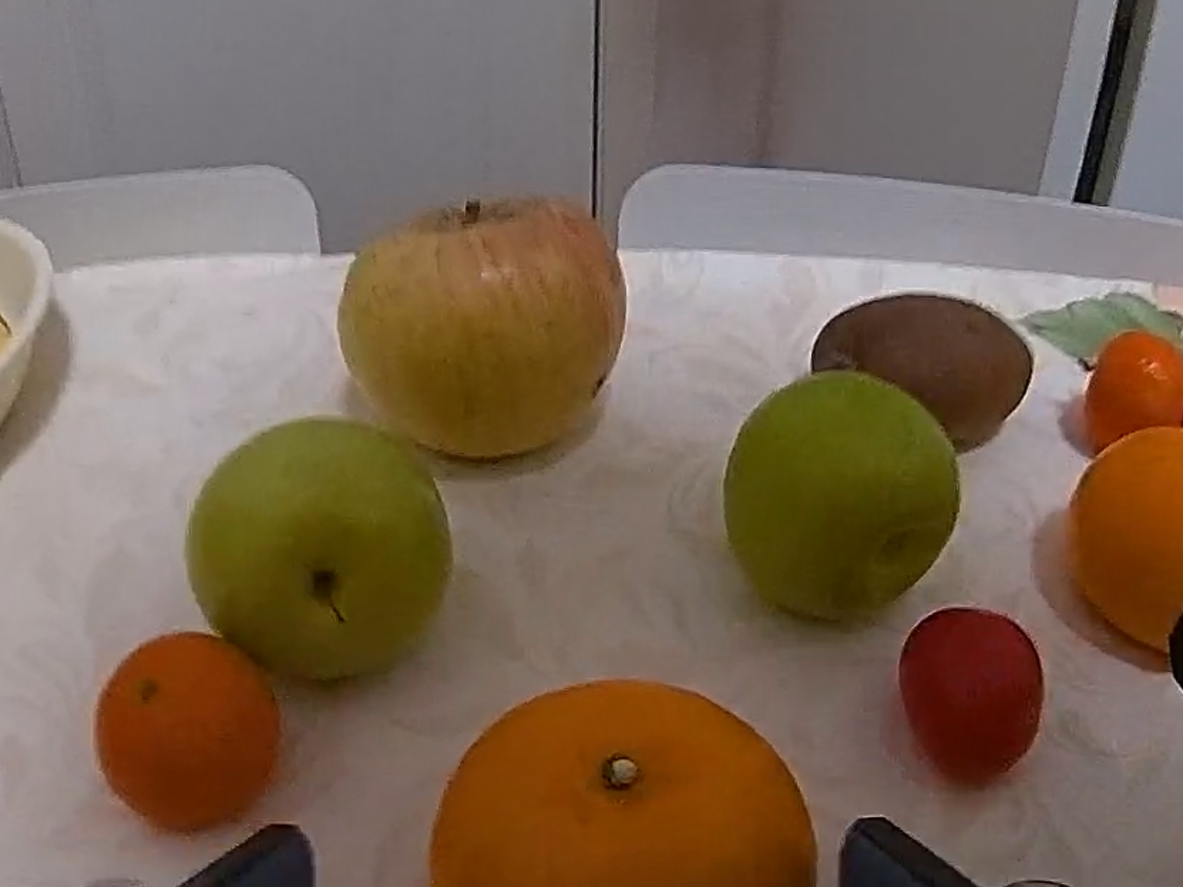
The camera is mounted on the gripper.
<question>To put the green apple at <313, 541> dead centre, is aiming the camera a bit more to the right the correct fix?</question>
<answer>No</answer>
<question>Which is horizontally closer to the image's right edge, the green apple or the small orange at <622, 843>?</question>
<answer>The small orange</answer>
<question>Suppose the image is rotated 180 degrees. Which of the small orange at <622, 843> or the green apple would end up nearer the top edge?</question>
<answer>The small orange</answer>
